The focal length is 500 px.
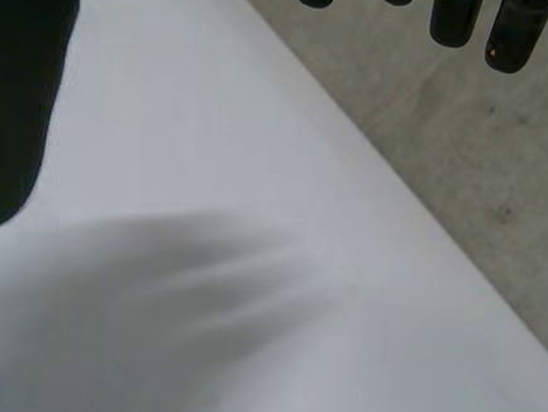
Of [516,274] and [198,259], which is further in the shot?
[516,274]

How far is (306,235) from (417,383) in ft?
0.40

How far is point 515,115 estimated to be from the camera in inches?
23.89

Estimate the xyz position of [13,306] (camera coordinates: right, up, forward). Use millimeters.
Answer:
(-90, -35, 179)

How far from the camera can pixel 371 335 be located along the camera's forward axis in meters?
0.33

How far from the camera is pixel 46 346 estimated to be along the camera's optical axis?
0.580 ft

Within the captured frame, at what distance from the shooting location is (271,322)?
0.872 ft

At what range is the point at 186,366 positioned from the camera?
211 millimetres

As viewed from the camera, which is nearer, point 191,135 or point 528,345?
point 191,135

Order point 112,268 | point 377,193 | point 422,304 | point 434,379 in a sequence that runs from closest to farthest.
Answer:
point 112,268
point 434,379
point 422,304
point 377,193

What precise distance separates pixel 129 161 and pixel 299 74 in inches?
18.49

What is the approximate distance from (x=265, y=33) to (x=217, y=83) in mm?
318

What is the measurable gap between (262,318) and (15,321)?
0.400 feet

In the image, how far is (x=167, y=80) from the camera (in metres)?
0.38

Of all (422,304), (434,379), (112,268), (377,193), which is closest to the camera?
(112,268)

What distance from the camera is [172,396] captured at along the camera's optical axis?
0.20m

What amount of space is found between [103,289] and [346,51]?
23.76 inches

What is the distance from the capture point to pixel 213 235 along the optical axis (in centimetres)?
28.5

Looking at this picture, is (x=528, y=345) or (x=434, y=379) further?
(x=528, y=345)

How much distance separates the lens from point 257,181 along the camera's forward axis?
0.37 meters

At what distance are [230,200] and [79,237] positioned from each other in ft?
0.39

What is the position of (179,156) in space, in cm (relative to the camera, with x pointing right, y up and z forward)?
(-6.0, 3.1, 31.7)

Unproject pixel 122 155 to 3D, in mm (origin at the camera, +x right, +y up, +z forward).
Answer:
(-84, 28, 278)
